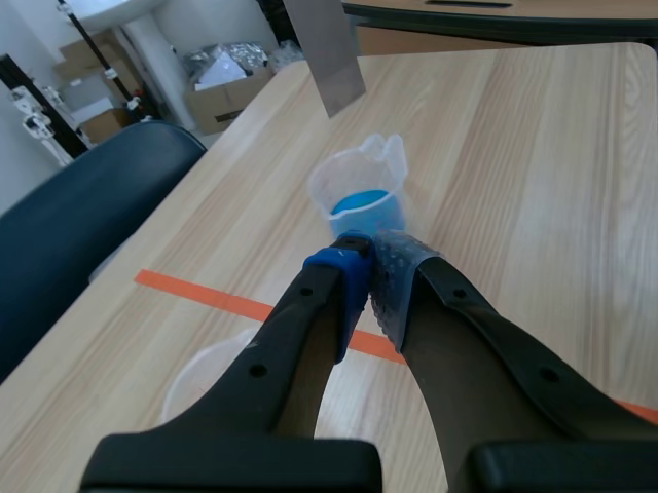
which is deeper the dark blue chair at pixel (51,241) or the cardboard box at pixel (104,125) The cardboard box.
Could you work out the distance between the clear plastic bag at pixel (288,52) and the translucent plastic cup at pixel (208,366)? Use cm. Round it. About 220 cm.
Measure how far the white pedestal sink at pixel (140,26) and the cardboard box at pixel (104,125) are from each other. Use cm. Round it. About 53 cm.
